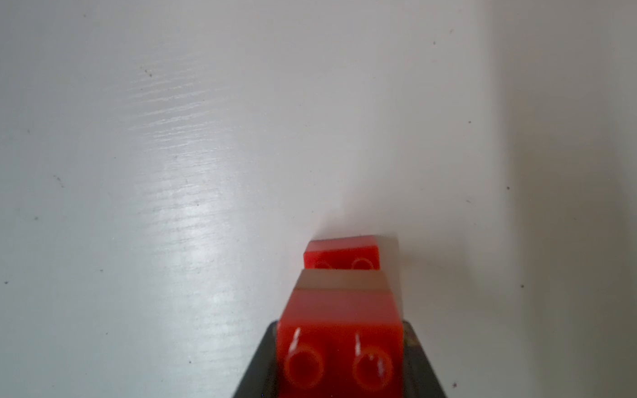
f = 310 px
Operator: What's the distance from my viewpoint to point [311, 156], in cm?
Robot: 14 centimetres.
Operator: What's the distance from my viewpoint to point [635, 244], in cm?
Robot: 14 centimetres.
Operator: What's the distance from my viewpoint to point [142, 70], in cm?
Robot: 14 centimetres.
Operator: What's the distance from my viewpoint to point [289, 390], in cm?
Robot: 7 centimetres.
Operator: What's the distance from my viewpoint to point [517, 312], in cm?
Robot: 14 centimetres.
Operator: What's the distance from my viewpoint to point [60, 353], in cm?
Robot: 16 centimetres.
